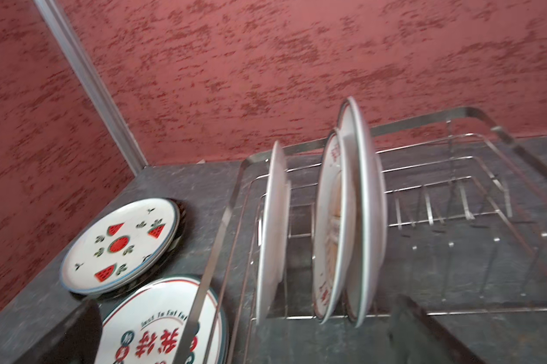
In this wrist-cam shot, is the white plate at 343,188 on the left or the right side of the fingers?
(A) right (B) left
A
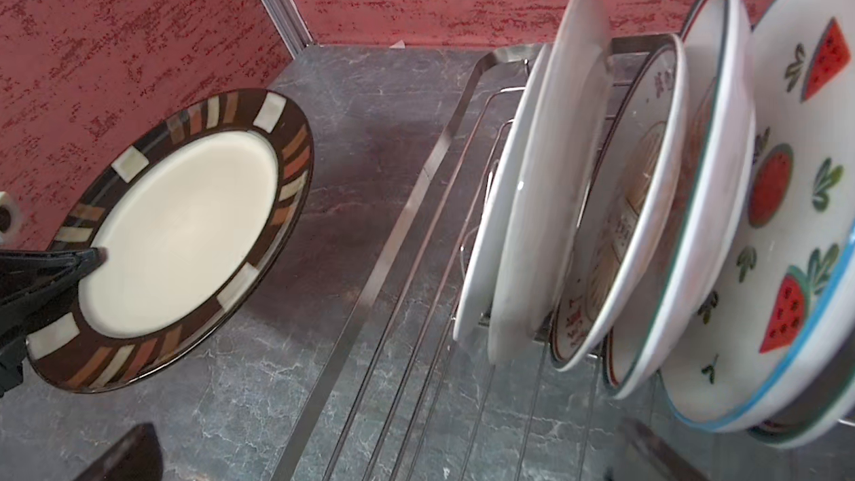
In this wrist-cam shot, is the larger dark-striped plate at 80,359 on the left or the right side of the fingers?
(A) left (B) right
A
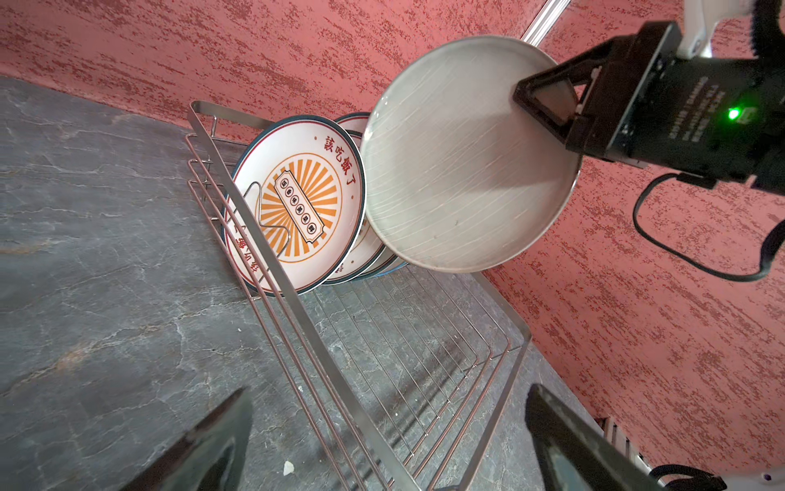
In this wrist-cam shot, is the plate at 470,174 on the left or the right side of the fingers?
(A) right (B) left
A
